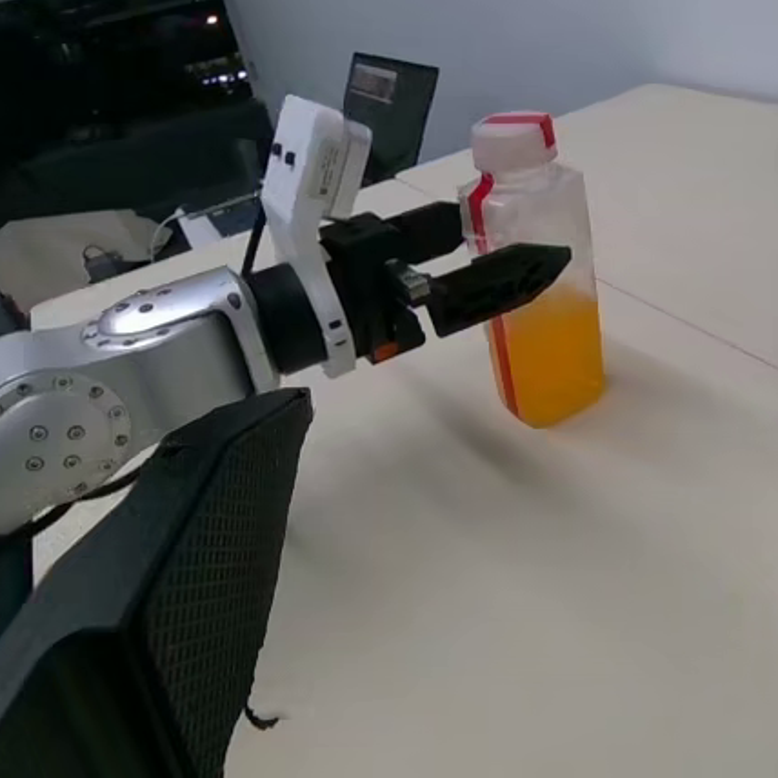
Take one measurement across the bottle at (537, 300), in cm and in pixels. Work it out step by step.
Physical size ≈ 15.6 cm
Opposite edges: (511, 113), (555, 422)
Apparent size = √((555 − 511)² + (422 − 113)²) = 312 px
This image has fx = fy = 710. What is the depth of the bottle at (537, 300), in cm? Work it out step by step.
Distance from the camera = focal length × physical size / apparent size = 710 × 15.6 / 312 = 35.5 cm
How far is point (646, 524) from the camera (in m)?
0.304
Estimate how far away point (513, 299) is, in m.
0.301
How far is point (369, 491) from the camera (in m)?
0.348
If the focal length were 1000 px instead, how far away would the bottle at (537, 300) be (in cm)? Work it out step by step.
Distance from the camera = focal length × physical size / apparent size = 1000 × 15.6 / 312 = 50.0 cm
